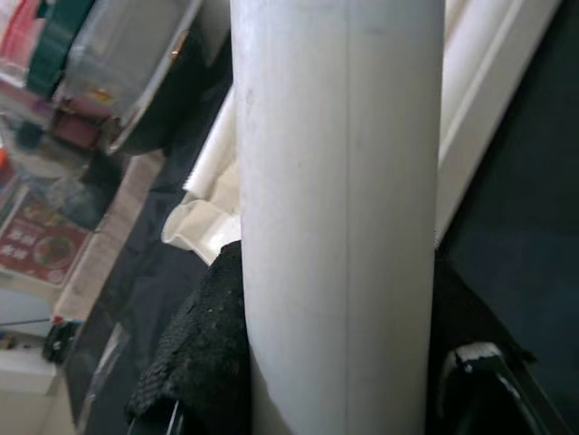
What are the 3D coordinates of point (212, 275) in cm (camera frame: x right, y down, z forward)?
(-1.6, 1.1, 7.2)

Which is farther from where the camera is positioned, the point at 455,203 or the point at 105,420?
the point at 105,420

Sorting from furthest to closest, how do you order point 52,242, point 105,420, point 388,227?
point 52,242 → point 105,420 → point 388,227

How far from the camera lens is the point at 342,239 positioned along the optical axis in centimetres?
5.4

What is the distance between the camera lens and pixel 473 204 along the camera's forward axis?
0.216 meters

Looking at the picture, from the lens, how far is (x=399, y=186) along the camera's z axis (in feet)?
0.183

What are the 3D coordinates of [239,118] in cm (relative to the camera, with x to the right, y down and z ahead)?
(-0.9, -1.7, 6.2)

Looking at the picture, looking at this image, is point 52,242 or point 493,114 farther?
point 52,242

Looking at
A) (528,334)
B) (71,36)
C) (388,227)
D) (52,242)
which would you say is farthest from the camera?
(52,242)

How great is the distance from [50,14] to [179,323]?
2.518 feet

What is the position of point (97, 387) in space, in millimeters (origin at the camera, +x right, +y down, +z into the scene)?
(-282, 246, 531)

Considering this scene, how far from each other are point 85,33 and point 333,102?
74.8 cm

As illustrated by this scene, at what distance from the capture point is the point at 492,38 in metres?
0.211

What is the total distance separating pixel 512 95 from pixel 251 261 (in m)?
0.230

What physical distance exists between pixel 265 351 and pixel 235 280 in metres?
0.015

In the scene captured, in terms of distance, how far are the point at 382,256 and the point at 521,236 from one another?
171 mm

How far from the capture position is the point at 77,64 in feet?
2.147

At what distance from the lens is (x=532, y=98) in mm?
215

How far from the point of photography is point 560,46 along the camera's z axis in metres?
0.216

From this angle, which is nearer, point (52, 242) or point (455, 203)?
point (455, 203)

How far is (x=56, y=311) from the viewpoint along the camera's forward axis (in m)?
0.952

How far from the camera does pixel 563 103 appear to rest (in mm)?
201

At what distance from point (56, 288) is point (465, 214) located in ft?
3.532
